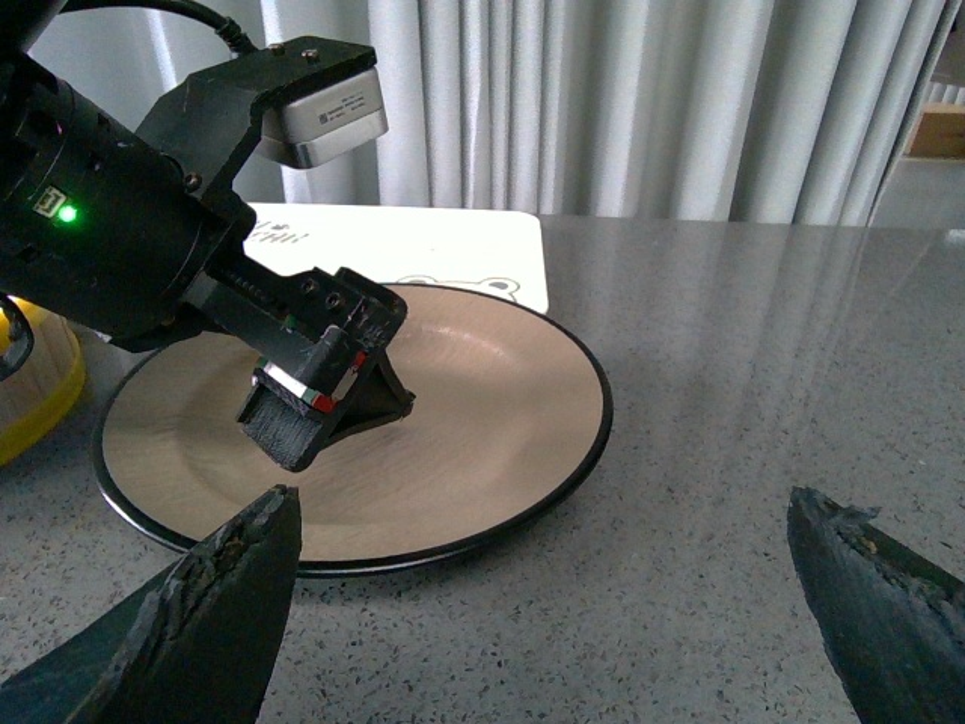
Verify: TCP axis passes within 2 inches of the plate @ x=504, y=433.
No
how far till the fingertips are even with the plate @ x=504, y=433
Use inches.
6.1
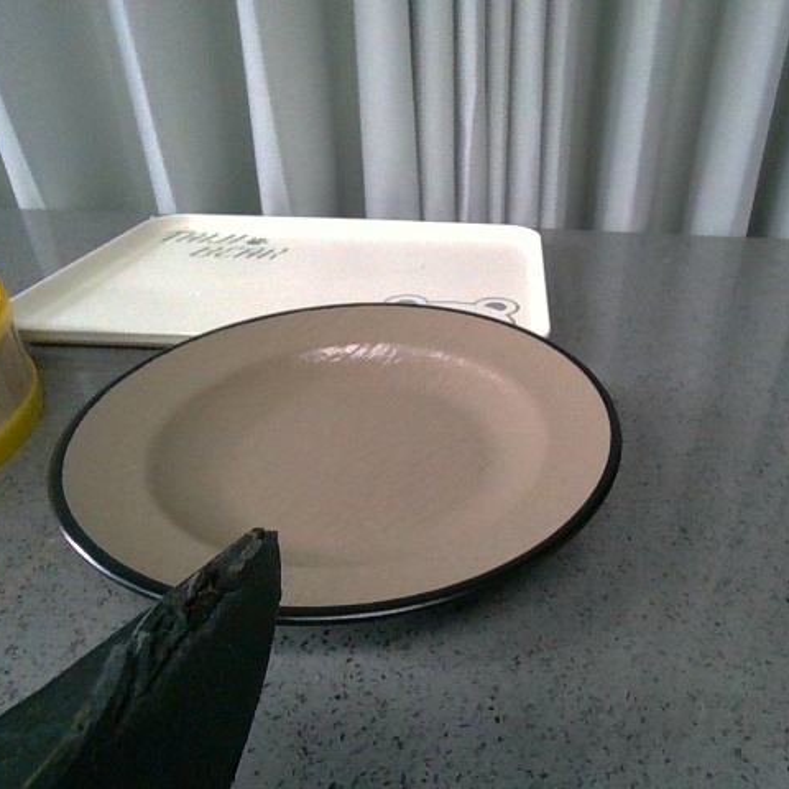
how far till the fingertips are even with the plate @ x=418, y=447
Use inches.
6.9
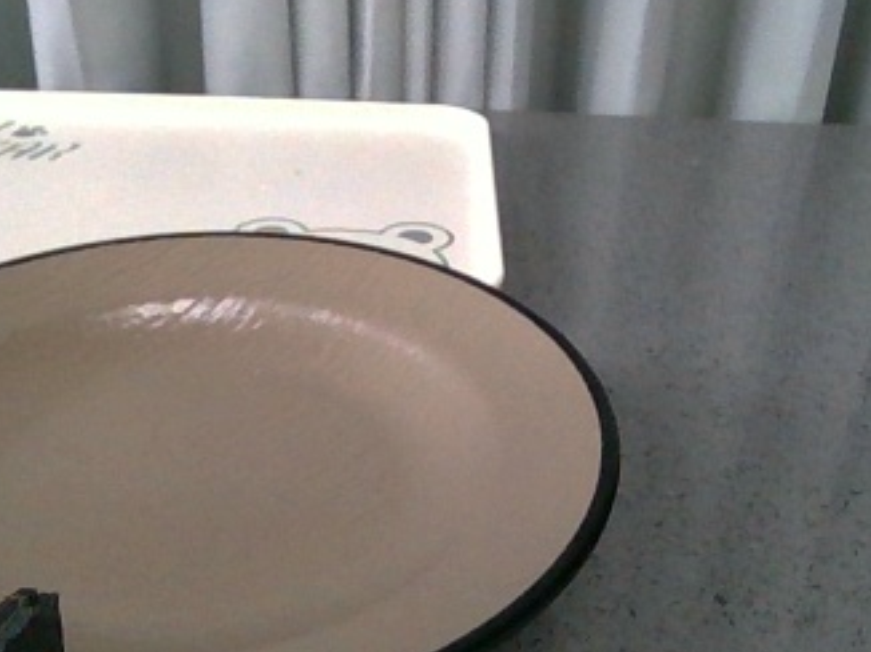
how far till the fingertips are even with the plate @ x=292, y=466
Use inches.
6.9
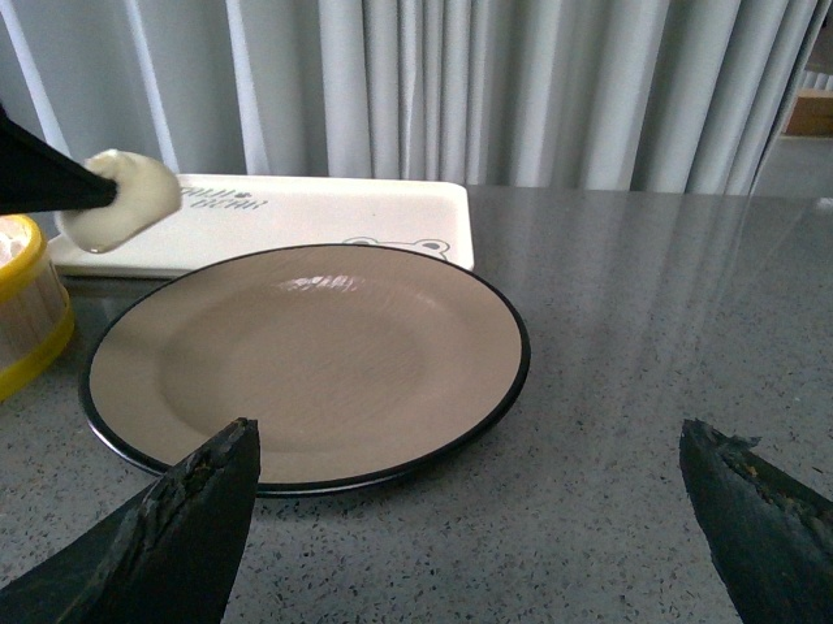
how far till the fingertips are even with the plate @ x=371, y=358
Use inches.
6.9
